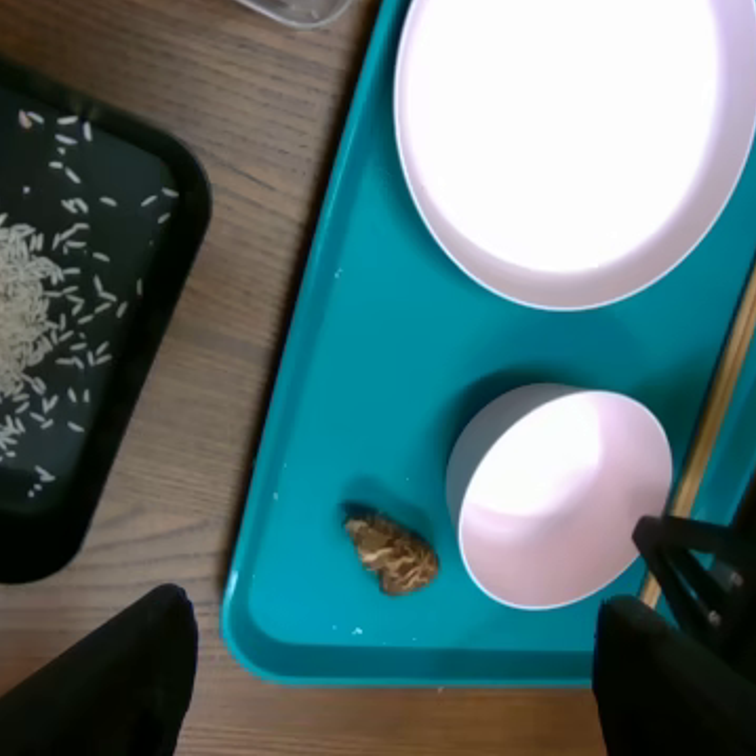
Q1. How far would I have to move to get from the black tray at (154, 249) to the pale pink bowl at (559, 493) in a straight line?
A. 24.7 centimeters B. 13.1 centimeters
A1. A.

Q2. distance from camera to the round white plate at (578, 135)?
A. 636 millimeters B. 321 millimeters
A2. B.

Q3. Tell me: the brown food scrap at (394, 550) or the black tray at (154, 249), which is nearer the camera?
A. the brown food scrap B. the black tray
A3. B.

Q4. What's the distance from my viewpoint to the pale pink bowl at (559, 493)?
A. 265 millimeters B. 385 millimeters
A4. B.

